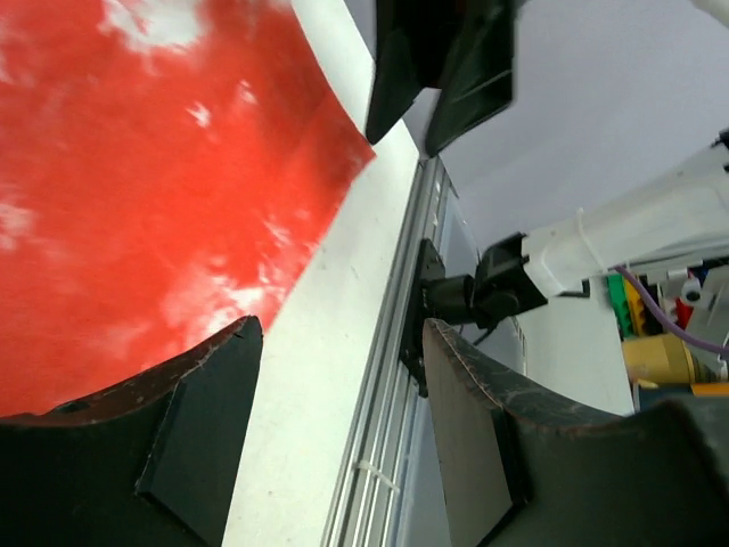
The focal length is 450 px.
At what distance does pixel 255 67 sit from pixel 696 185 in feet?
1.224

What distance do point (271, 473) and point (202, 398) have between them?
9.17 inches

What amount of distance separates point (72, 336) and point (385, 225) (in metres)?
0.398

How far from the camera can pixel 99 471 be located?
0.193ft

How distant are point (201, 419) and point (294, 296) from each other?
0.266 metres

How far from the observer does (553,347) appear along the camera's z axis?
2.867 meters

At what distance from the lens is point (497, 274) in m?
0.490

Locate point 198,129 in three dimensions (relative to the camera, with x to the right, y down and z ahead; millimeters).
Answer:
(-90, -85, 254)

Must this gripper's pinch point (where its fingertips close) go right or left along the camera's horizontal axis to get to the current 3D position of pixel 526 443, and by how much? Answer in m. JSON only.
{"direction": "right", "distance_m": 0.027}

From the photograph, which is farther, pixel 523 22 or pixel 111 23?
pixel 523 22

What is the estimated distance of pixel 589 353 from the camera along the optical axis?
278.4 centimetres

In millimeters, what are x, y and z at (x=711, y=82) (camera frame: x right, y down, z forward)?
(463, -254, 577)

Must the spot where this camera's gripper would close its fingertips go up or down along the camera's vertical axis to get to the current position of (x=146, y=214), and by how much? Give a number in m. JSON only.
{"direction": "up", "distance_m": 0.047}

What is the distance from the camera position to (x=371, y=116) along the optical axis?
1.002ft

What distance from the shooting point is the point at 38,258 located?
17.6cm

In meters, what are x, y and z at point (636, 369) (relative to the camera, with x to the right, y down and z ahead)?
(1.819, 0.597, 2.873)

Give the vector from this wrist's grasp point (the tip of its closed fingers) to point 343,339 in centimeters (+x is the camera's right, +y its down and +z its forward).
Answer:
(-0.6, 3.9, 25.9)

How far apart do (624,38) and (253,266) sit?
583 millimetres

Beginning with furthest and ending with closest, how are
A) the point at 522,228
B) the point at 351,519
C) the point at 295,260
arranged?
1. the point at 522,228
2. the point at 351,519
3. the point at 295,260

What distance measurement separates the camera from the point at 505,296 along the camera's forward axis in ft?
1.606

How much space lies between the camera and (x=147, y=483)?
0.072 metres

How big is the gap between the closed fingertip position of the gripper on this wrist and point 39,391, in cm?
12.3

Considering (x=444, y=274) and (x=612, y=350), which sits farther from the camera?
(x=612, y=350)

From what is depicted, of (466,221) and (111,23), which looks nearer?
(111,23)

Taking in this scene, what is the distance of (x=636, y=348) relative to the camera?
2967 mm

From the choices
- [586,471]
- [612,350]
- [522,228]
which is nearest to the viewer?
[586,471]

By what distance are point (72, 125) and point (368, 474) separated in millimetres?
351
